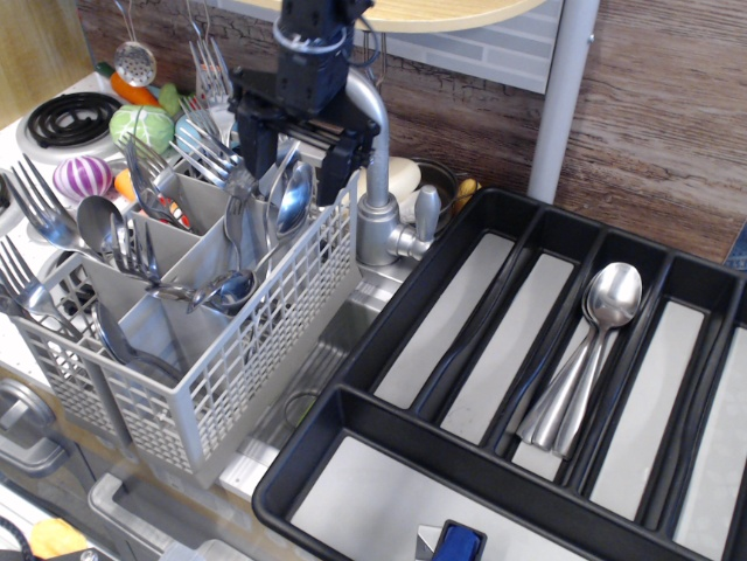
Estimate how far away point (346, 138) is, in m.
0.434
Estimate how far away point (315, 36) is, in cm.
38.8
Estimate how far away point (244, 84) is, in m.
0.436
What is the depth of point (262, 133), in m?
0.462
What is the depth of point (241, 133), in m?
0.455
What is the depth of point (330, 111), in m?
0.431
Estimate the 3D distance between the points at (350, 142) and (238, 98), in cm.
8.1
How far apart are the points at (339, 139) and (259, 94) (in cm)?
5.6
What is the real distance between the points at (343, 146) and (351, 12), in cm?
8.0
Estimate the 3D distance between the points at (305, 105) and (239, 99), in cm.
5.5
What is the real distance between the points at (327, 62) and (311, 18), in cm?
3.0
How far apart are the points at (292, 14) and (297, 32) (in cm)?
1.0
